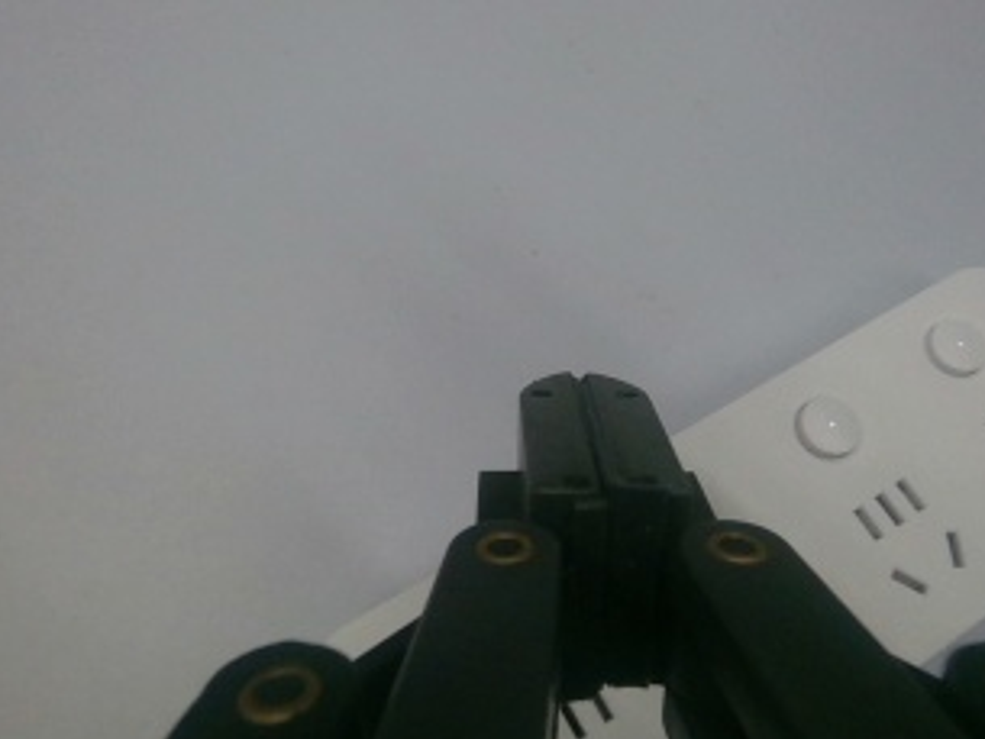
Please report the distance between the lens and the round button at (825, 424). A rough figure will do. Spell it out.
Sixteen centimetres.

